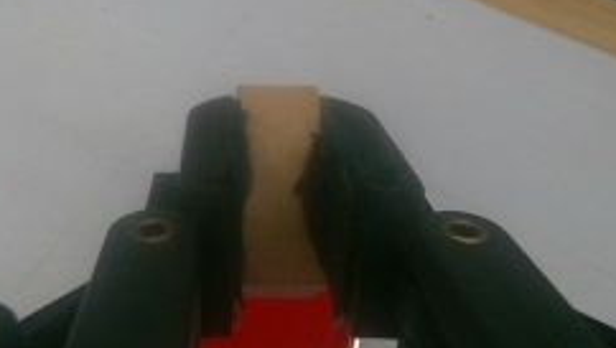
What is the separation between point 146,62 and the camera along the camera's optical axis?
274 mm

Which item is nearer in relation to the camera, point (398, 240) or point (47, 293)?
point (398, 240)

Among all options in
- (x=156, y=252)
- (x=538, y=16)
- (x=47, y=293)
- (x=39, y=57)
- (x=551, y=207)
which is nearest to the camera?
(x=156, y=252)

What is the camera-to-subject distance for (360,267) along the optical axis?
80 mm

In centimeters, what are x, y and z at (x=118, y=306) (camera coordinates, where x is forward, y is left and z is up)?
(5.8, 2.0, -1.4)

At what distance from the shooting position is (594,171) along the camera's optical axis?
301 mm

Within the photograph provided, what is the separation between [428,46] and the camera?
32.5 cm

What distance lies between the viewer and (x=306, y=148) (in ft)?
0.31

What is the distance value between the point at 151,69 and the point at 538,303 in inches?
9.54

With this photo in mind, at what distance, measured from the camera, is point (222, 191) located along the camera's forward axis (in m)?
0.07

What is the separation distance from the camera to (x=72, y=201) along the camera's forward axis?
0.741ft

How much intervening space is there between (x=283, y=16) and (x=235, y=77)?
5.7cm

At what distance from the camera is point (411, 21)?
13.13 inches

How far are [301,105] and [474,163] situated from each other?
0.21 metres

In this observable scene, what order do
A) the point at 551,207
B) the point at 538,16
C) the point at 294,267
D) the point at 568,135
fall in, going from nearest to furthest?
the point at 294,267
the point at 551,207
the point at 568,135
the point at 538,16

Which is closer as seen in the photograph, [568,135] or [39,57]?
[39,57]

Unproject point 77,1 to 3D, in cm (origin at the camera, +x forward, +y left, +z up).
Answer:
(28.6, 12.7, 9.6)

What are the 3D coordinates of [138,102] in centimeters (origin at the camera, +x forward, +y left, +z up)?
(26.0, 8.2, 3.5)

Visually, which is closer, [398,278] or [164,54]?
[398,278]

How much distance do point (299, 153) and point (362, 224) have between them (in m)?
0.02

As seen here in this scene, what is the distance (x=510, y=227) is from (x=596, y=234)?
0.04m

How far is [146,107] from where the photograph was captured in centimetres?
25.9
